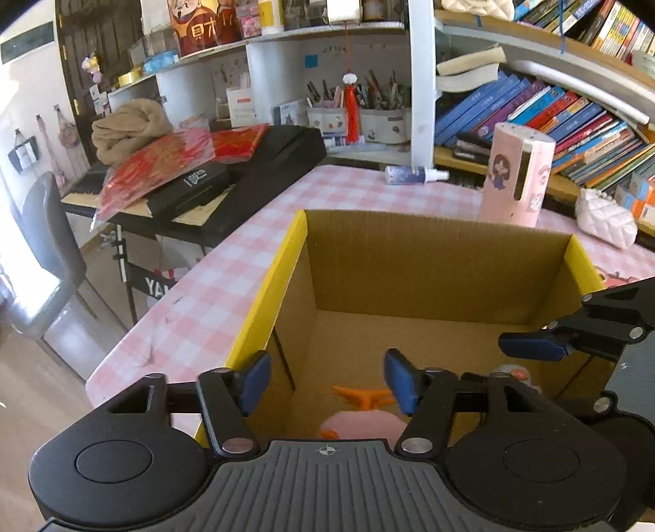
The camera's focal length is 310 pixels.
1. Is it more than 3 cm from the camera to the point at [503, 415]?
yes
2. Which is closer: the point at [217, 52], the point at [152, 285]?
the point at [217, 52]
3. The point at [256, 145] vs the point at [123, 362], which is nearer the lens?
the point at [123, 362]
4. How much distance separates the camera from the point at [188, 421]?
22.7 cm
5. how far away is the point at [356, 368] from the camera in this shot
26.1 cm
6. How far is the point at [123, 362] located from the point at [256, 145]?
48.5 cm
